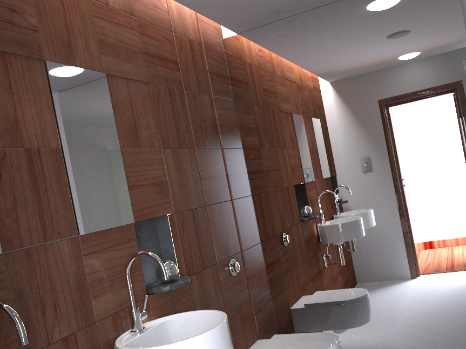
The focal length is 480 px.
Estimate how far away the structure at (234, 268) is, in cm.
273.6
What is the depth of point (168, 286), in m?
2.14
